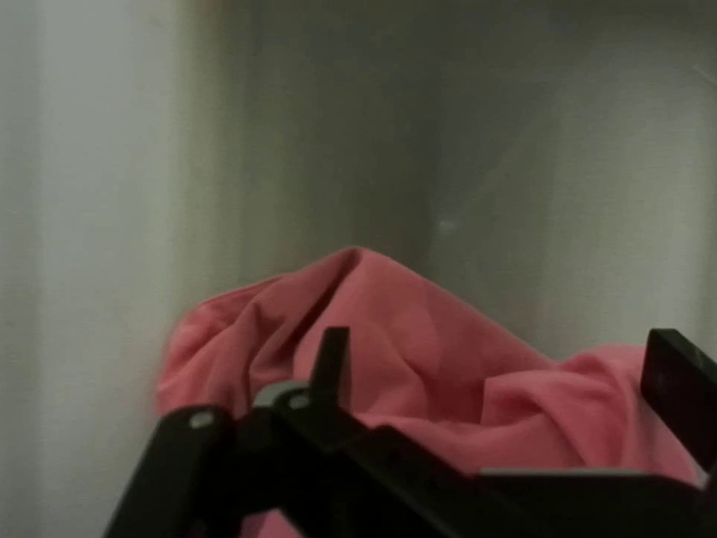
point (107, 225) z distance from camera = 193 mm
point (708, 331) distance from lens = 211 mm
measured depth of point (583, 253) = 216 mm
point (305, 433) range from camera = 105 mm
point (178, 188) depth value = 228 mm
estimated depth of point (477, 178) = 220 mm
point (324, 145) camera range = 228 mm
